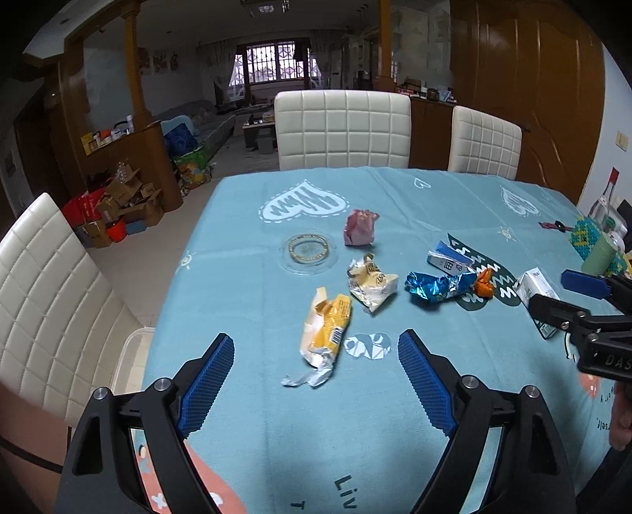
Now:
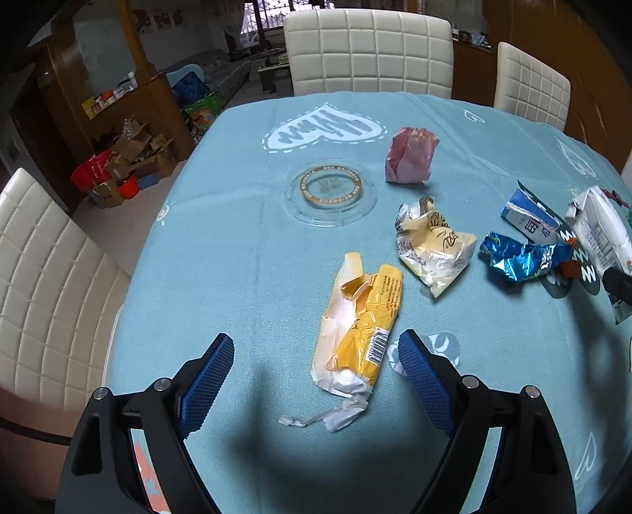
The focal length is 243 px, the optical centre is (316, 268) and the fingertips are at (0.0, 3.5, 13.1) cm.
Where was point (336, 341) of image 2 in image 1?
[313, 335]
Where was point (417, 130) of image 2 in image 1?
[362, 211]
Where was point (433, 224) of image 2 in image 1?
[370, 270]
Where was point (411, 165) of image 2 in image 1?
[360, 234]
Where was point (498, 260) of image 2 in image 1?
[415, 288]
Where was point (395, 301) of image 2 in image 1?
[346, 314]
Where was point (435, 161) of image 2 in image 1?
[379, 228]
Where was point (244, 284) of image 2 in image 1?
[252, 309]
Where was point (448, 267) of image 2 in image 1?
[378, 294]
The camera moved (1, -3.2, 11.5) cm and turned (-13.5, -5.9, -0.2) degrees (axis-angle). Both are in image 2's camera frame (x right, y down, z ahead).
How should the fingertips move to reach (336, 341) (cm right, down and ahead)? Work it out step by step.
Match in image 1: (313, 335)
Lens distortion: small
Corrected for the turn = (313, 335) rotated by (13.5, 5.9, 0.2) degrees = (338, 276)
Parallax in y = 276 - 341 = -65 px
Pixels from centre = 276 - 268 = 8 px
Depth = (focal length × move down - pixels from centre × move ahead) / parallax = (243 × (-3.2) - 8 × 11.5) / (-65) = (-777.6 - 92) / (-65) = -869.6 / (-65) = 13.4 cm
Right of the camera = (x - centre x) × depth / focal length = (336 - 316) × 13.4 / 243 = 1.1 cm
Down from the camera = (y - centre y) × depth / focal length = (341 - 268) × 13.4 / 243 = 4.0 cm
From the fingertips = (right, down, depth) - fingertips = (1.1, 4.0, 13.4) - (0.0, 3.5, 13.1) = (1.1, 0.5, 0.3) cm
Between the fingers? yes
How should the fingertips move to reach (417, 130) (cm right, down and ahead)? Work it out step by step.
Match in image 1: (362, 211)
Lens distortion: too large to triangulate
Estimated depth ≈ 16.0 cm
Right of the camera ≈ 8.1 cm
Down from the camera ≈ -11.1 cm
From the fingertips = (right, down, depth) - fingertips = (8.1, -11.1, 16.0) - (0.0, 3.5, 13.1) = (8.1, -14.6, 2.9) cm
Between the fingers? no
